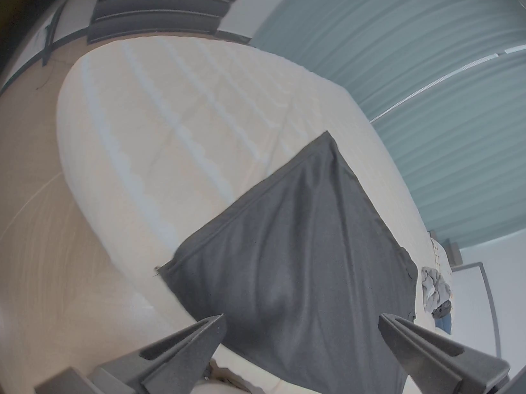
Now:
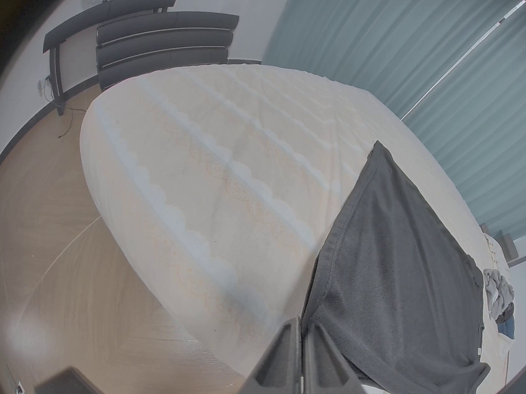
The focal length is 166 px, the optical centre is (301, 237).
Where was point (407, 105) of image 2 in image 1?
[381, 108]
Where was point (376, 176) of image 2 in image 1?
[311, 158]
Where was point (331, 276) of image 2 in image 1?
[238, 224]
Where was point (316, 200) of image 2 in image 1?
[243, 165]
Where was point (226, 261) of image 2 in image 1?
[154, 198]
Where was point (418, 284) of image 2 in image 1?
[333, 255]
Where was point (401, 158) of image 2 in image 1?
[351, 152]
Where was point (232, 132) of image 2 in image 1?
[185, 101]
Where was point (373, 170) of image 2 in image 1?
[310, 152]
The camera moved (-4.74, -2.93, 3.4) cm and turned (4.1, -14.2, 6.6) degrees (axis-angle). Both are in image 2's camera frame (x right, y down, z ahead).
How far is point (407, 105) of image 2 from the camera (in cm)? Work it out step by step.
Same point in image 1: (381, 108)
Lens distortion: too large to triangulate
Estimated depth ≈ 98.6 cm
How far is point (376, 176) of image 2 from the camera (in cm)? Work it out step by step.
Same point in image 1: (311, 158)
Lens distortion: too large to triangulate
Estimated depth ≈ 24.2 cm
